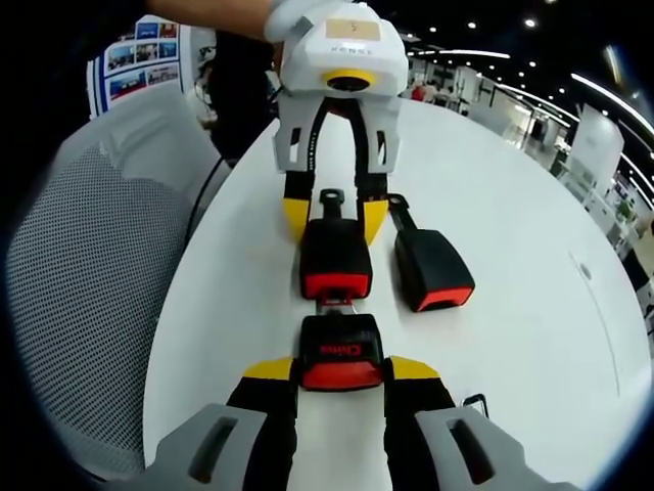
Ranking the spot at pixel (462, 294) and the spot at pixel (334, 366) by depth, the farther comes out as the spot at pixel (462, 294).
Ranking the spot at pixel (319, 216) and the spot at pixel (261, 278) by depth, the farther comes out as the spot at pixel (319, 216).
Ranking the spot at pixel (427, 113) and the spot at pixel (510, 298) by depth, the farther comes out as the spot at pixel (427, 113).
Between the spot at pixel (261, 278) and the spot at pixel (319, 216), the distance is nine centimetres.
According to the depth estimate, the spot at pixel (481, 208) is twenty-six centimetres from the camera.
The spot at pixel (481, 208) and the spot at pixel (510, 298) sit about sixteen centimetres from each other.
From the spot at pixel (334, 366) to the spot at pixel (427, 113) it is one hundred ten centimetres.
